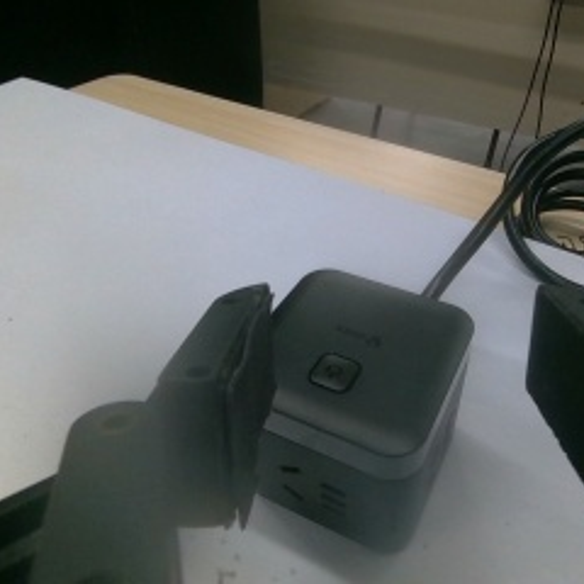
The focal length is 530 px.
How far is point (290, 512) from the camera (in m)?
0.174
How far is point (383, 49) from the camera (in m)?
1.437
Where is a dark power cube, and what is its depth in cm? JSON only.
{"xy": [363, 402], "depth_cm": 13.8}
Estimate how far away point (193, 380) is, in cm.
7.1
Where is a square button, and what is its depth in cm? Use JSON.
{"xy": [334, 371], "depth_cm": 14.5}
